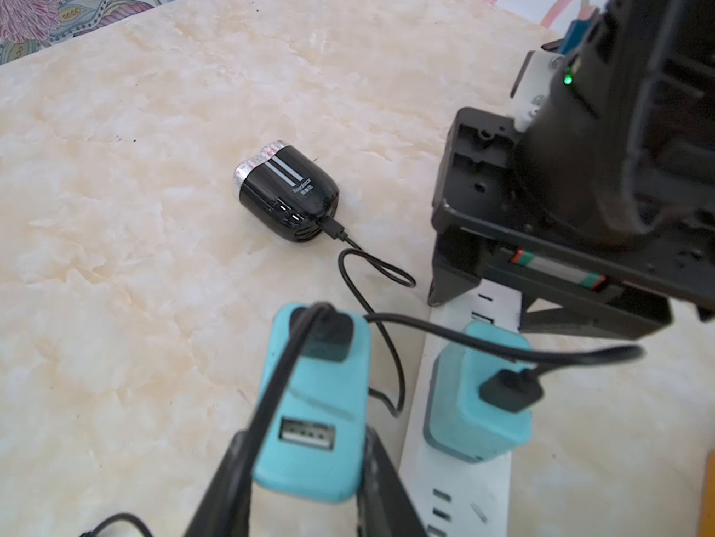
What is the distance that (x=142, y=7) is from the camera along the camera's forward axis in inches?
16.46

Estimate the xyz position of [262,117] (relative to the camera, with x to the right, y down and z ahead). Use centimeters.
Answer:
(-8.7, -12.7, 31.6)

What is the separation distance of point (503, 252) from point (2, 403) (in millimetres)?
257

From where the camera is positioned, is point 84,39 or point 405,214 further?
point 84,39

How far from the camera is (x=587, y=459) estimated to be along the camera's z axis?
214 millimetres

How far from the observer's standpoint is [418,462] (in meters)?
0.176

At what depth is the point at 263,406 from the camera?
0.252 ft

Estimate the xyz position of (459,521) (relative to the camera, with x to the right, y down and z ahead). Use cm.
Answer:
(4.0, 9.7, 16.7)

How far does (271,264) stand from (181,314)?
0.065 metres

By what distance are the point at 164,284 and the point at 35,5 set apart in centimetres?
37.5

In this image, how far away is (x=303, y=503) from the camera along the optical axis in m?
0.180

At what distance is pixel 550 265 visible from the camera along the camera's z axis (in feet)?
0.491

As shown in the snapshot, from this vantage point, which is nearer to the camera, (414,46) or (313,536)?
(313,536)

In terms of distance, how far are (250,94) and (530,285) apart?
290 millimetres

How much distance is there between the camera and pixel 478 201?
0.146 metres

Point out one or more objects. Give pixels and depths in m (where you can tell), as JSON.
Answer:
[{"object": "white power strip", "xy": [459, 501], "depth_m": 0.170}, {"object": "teal charger", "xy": [309, 417]}, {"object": "black electric shaver", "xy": [288, 192], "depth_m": 0.234}]

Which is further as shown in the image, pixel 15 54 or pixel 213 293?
pixel 15 54

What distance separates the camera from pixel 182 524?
0.166m
